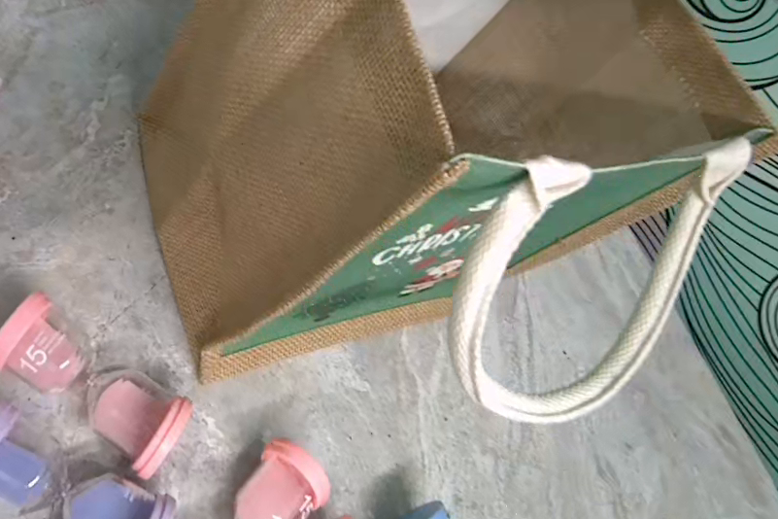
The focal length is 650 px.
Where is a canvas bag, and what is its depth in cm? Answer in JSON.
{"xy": [355, 183], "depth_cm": 26.7}
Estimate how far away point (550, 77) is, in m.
0.462
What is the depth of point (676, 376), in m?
0.602
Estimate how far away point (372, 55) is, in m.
0.255
